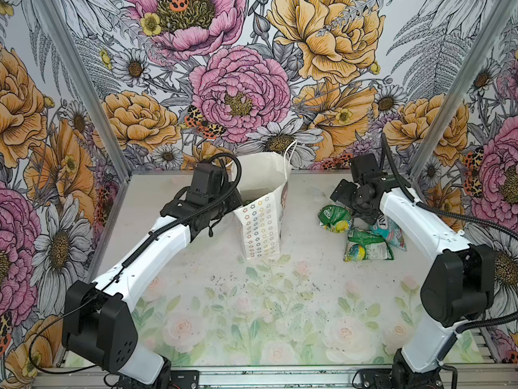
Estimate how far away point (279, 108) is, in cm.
105.5
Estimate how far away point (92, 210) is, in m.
1.038
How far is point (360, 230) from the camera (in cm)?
98.8
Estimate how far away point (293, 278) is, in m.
0.945
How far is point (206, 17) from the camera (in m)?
0.839
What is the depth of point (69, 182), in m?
0.912
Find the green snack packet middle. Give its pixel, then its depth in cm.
(376, 248), 95.5 cm
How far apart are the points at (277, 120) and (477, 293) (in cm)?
79.2
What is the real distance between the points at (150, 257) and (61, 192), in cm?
55.2
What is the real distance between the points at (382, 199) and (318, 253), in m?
0.415
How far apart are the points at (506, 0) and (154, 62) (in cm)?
97.7
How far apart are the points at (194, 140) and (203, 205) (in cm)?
59.0
